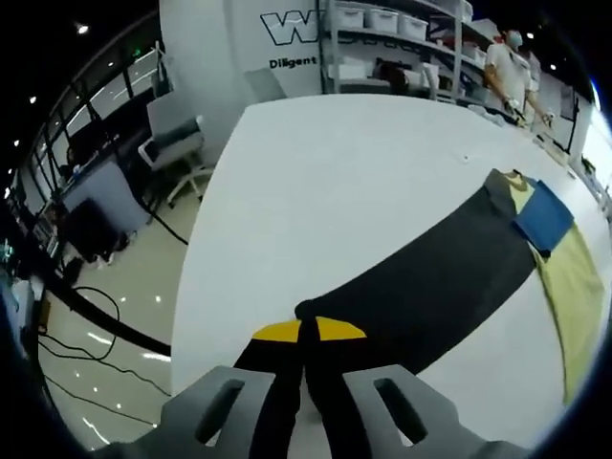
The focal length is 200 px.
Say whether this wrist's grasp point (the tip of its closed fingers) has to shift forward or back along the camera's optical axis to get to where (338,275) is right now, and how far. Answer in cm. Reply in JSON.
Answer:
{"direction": "forward", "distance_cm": 4.6}

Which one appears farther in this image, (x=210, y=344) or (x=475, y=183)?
(x=475, y=183)

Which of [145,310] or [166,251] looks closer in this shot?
[145,310]

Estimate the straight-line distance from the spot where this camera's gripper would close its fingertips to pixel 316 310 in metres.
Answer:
0.018

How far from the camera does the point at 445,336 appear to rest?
0.364 ft

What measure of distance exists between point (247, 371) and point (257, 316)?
0.320 ft

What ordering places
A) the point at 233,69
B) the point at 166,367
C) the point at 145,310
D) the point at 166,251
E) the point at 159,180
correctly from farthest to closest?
the point at 159,180, the point at 233,69, the point at 166,251, the point at 145,310, the point at 166,367

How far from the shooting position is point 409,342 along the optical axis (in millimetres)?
114

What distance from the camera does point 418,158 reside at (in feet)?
0.980

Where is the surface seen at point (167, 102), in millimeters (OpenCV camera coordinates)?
(-1260, -1119, 1198)

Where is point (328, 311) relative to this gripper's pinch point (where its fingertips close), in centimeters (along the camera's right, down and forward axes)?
(1.6, 0.8, 1.2)

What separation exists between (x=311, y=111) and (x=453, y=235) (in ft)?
1.669

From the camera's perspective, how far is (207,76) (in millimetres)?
1389

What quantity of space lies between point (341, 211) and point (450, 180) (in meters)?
0.195

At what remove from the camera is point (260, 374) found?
0.185ft

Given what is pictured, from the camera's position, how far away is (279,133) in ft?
1.331

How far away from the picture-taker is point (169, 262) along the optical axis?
114.2cm

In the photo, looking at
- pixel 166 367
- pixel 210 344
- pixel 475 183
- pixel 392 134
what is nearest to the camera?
pixel 210 344

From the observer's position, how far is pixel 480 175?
0.865 ft

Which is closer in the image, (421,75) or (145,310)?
(145,310)

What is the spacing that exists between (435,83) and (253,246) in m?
2.620

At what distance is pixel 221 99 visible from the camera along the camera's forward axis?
5.275 feet

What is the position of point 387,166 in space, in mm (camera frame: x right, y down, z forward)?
(118, -94, 281)

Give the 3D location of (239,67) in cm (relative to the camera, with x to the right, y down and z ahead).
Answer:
(-77.4, -177.3, 159.8)

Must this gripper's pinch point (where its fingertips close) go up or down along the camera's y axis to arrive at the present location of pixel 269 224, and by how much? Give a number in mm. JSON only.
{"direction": "up", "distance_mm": 56}

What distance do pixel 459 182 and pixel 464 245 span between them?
151mm

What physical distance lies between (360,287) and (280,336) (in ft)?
0.266
